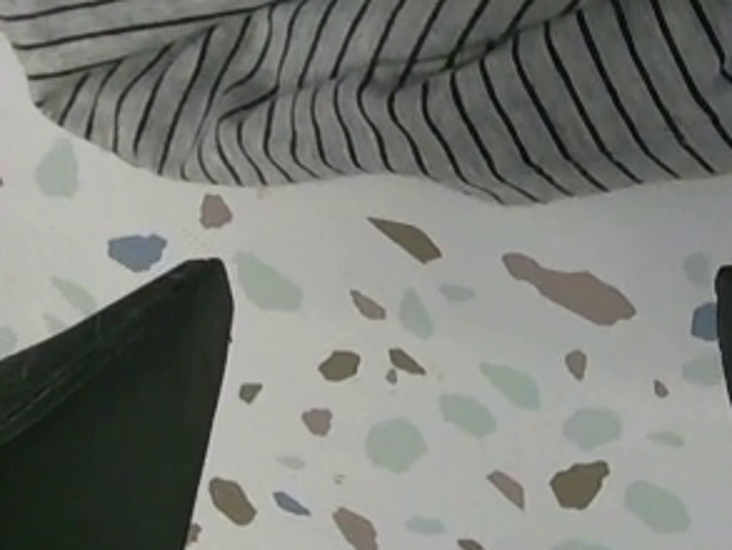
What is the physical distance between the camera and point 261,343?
268 mm

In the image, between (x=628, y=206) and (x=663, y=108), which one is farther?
(x=628, y=206)

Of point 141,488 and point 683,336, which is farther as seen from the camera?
point 683,336

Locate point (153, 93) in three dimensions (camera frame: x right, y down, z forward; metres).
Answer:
(-0.042, -0.037, 0.200)

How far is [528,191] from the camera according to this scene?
0.593 ft

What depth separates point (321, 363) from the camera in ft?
0.87

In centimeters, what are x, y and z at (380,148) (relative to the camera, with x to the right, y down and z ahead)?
(0.3, -2.3, 17.8)

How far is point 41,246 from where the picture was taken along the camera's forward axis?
0.917 ft

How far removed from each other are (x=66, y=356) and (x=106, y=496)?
0.01 m

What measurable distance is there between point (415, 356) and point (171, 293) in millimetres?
127

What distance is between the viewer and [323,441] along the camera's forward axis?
28.0cm

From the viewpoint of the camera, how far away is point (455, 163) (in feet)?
0.57

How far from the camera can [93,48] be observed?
0.645 feet

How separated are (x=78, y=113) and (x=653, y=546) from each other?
0.17 m

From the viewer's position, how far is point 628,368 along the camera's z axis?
227 millimetres

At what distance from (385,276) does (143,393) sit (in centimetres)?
12.6

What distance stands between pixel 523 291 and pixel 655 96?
8.0cm

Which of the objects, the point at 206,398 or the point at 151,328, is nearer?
the point at 151,328

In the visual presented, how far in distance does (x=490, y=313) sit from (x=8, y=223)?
137 millimetres

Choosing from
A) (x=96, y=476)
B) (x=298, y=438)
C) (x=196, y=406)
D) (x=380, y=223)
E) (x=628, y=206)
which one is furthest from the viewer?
(x=298, y=438)

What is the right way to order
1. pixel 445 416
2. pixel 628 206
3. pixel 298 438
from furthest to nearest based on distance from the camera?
pixel 298 438 → pixel 445 416 → pixel 628 206

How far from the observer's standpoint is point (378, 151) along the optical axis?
17.9 centimetres

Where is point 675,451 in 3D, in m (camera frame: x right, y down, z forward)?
(0.074, 0.042, 0.235)
